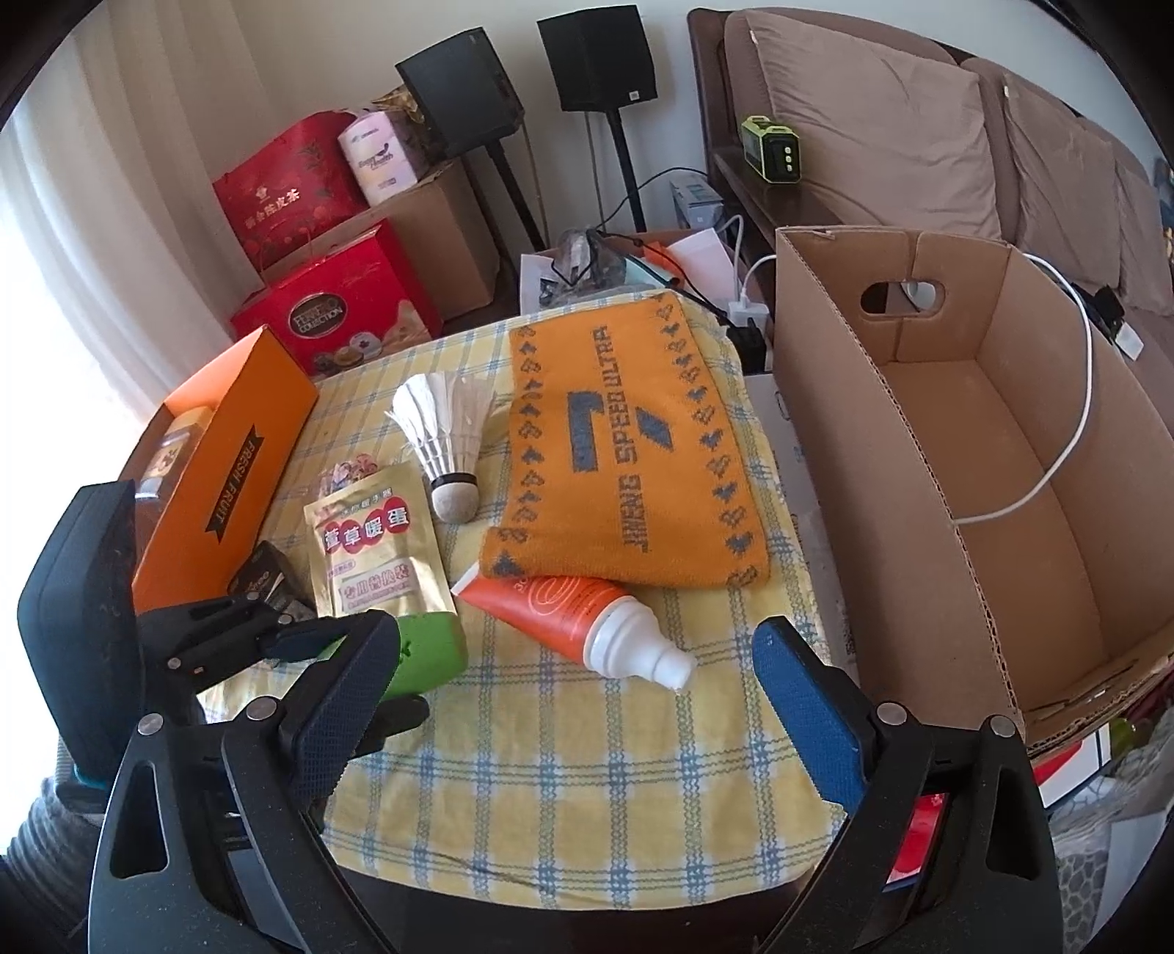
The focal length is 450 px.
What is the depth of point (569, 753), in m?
0.17
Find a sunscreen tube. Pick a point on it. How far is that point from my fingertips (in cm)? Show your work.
Where the fingertips would meet: at (578, 611), depth ≈ 12.9 cm
Sunscreen tube: at (580, 617), depth ≈ 17.0 cm
Ahead = object depth - fingertip depth = 17.0 - 12.9 = 4.1 cm
Right of the fingertips ≈ 0.1 cm
Down from the fingertips ≈ 1.4 cm
Straight-line distance = sqrt(ahead^2 + right^2 + down^2) = sqrt(4.1^2 + 0.1^2 + 1.4^2) = 4.3 cm
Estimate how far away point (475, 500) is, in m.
0.25
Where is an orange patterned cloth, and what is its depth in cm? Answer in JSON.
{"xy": [629, 485], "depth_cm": 23.0}
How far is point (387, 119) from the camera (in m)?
0.50
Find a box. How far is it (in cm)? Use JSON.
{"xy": [952, 422], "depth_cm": 28.8}
